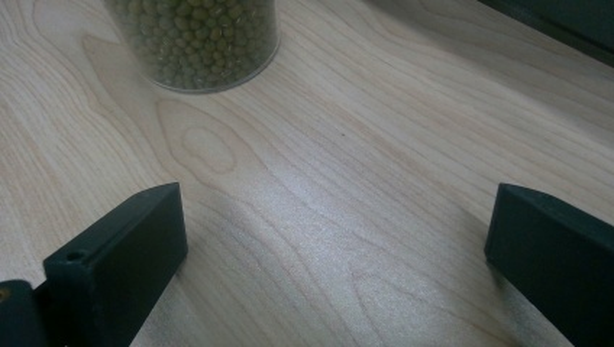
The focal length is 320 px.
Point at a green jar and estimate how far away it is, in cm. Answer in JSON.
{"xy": [203, 42], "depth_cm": 10.2}
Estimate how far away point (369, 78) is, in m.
0.12
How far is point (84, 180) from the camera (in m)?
0.10
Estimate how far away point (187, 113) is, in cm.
11.6
